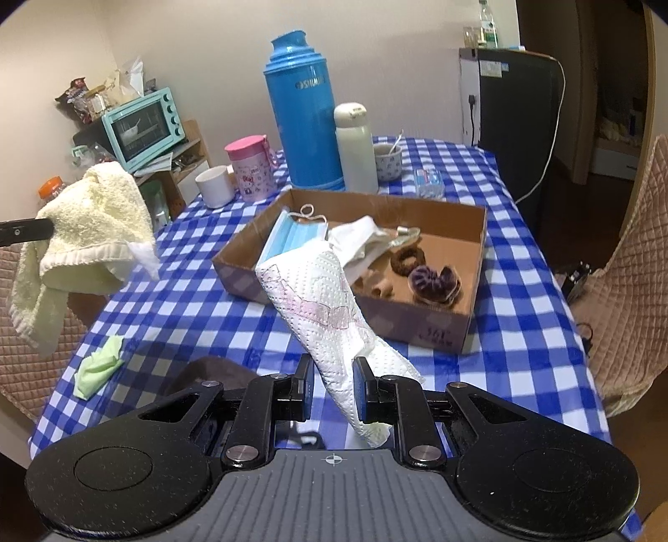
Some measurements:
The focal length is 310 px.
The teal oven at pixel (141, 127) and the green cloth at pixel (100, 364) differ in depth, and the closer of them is the green cloth.
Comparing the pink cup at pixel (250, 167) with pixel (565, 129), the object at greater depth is pixel (565, 129).
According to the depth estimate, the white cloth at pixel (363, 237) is 16.7 in from the camera.
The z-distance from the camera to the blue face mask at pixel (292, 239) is 20.5 in.
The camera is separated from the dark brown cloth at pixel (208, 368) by 13.0 in.
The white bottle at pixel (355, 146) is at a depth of 21.1 in.
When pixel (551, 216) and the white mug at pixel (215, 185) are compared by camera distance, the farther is pixel (551, 216).
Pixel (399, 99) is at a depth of 42.8 in.
